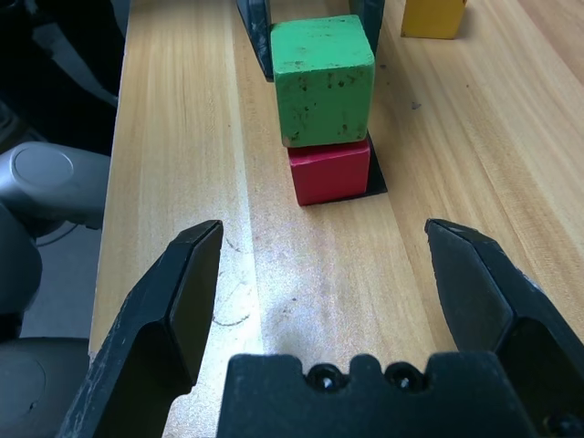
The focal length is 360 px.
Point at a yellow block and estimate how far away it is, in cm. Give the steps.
Position in the image: (432, 15)
Edges: (402, 20), (461, 20)
Size in pixels = 461 - 402 = 59 px
Actual size ~ 3.8 cm
Distance from the camera = focal length * actual size / size in pixels = 360 * 3.8 / 59 = 23.2 cm
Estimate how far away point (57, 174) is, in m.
0.409
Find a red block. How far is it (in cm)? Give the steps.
Position in the image: (329, 172)
Edges: (293, 177), (368, 168)
Size in pixels = sqrt((368 - 293)**2 + (177 - 168)**2) = 76 px
Actual size ~ 3.8 cm
Distance from the camera = focal length * actual size / size in pixels = 360 * 3.8 / 76 = 18.0 cm
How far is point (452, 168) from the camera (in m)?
0.205
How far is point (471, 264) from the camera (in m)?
0.093
